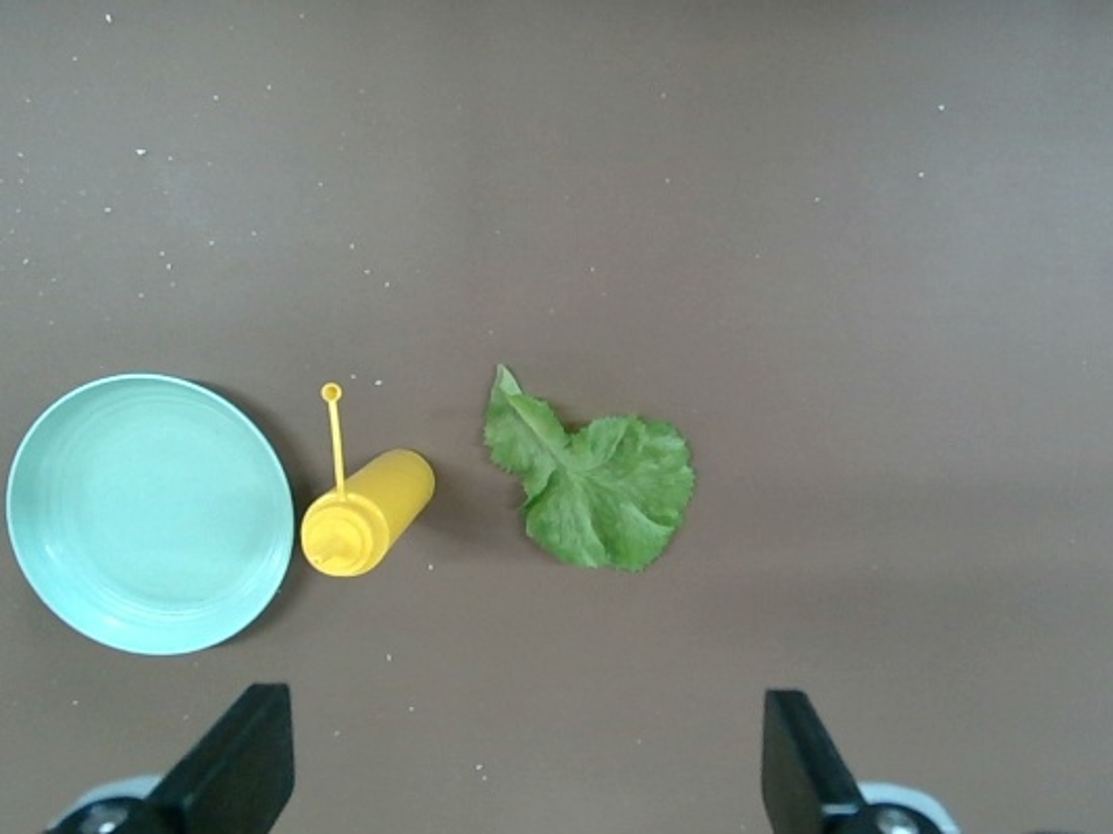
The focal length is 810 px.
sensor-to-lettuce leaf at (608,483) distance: 22 inches.
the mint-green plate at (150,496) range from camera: 22 inches.
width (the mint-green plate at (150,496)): 8 inches.
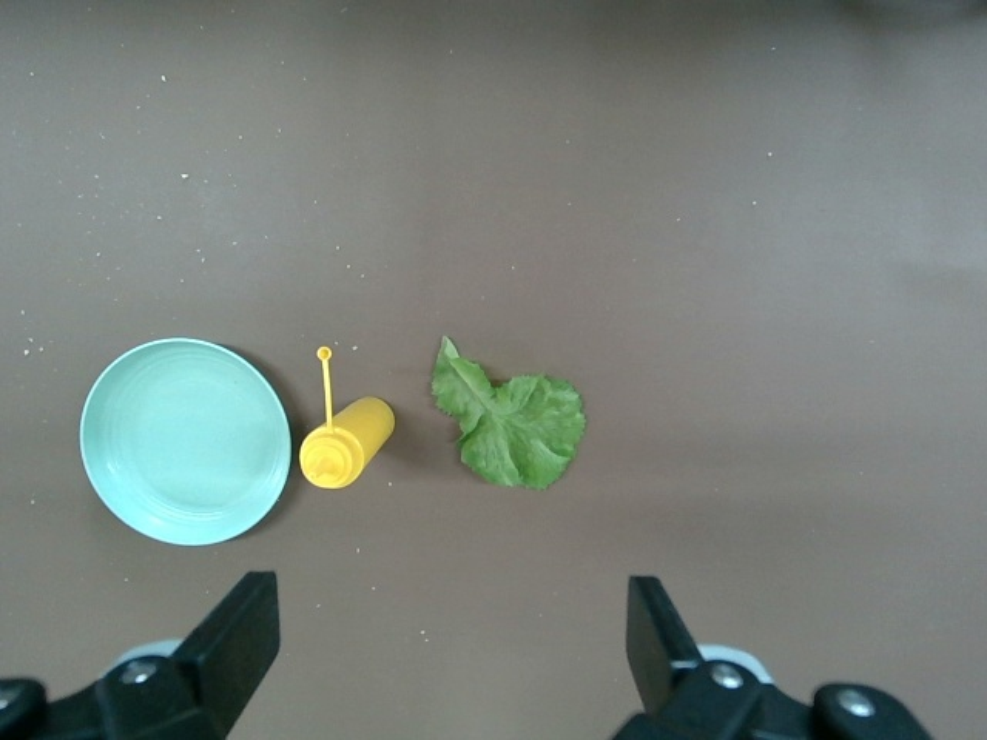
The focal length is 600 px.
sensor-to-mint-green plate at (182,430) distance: 23 inches.
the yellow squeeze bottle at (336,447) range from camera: 17 inches.
